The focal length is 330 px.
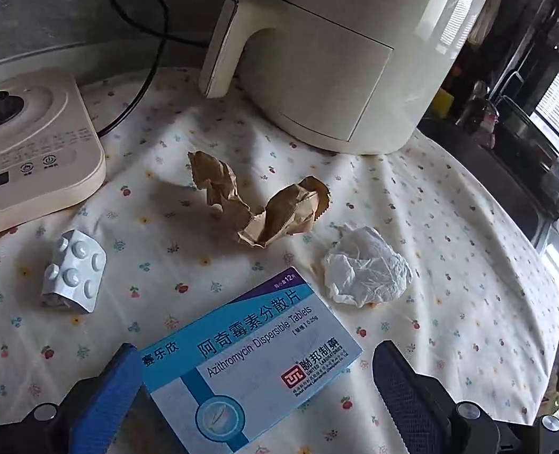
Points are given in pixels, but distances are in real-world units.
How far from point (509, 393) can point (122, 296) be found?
0.319 m

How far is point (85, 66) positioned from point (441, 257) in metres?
0.443

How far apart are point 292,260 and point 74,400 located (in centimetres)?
16.5

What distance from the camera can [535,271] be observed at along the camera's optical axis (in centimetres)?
34.2

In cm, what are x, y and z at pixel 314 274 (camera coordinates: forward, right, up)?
(22.1, 2.4, -3.2)

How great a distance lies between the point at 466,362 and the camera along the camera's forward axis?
21.6 centimetres

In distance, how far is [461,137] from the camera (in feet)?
2.126

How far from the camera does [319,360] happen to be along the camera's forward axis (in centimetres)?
15.3

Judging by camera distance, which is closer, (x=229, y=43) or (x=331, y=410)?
(x=331, y=410)

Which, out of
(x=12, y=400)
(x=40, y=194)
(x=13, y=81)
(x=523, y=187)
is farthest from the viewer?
(x=523, y=187)

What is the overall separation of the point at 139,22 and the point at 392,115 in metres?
0.312

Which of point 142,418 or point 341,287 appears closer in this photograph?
point 142,418

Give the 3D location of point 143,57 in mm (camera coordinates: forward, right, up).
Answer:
(344, -165, 218)

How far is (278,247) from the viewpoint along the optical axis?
22.1 centimetres

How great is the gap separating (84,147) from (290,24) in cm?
21.1

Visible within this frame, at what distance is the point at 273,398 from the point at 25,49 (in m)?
0.415

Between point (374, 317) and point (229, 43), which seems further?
point (229, 43)

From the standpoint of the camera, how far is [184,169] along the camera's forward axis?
25.8 cm

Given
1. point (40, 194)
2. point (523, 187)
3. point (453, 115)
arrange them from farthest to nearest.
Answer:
1. point (453, 115)
2. point (523, 187)
3. point (40, 194)

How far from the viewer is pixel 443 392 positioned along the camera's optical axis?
77 millimetres

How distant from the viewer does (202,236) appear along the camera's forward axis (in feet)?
0.709

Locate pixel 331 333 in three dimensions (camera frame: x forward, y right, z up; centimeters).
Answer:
(16.5, 2.8, -5.6)

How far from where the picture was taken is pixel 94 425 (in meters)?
0.064
